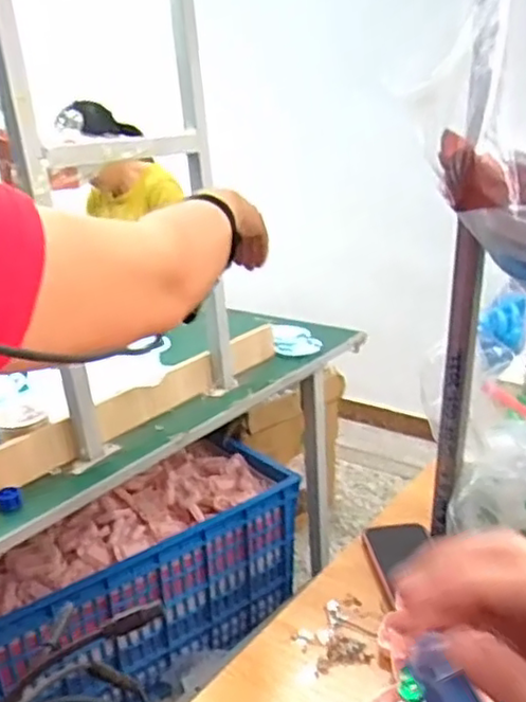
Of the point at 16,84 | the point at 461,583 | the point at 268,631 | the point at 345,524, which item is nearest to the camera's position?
the point at 461,583

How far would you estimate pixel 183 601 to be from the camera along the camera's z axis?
58.30 inches

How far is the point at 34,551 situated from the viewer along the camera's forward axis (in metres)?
1.396

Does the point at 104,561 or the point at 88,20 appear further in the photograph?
the point at 88,20

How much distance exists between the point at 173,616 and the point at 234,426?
1.674 ft

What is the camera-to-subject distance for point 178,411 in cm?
122.0

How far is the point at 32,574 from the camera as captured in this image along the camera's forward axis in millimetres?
1358

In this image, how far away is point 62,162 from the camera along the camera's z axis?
98.8 cm

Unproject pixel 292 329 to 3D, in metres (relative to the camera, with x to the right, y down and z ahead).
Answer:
(0.067, -0.043, 1.520)

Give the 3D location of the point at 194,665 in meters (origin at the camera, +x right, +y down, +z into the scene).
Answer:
(-0.162, 0.741, 1.528)

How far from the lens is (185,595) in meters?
1.478

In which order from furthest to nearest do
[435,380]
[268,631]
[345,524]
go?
[345,524] → [435,380] → [268,631]

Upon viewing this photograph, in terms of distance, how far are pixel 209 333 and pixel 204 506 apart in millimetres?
492

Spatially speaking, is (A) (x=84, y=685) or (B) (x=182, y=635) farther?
(B) (x=182, y=635)

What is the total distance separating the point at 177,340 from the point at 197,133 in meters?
0.364

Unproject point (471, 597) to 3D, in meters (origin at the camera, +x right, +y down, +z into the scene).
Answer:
(0.071, 0.084, 0.219)

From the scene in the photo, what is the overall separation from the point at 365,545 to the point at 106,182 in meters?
1.549

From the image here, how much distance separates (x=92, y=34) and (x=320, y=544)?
1515 mm

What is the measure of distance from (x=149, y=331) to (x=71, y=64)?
1783 millimetres

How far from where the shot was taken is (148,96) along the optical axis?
6.546 ft

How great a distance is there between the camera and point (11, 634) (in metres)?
1.227

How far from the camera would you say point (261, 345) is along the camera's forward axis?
4.530 feet

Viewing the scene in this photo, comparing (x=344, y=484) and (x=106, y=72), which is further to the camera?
(x=344, y=484)
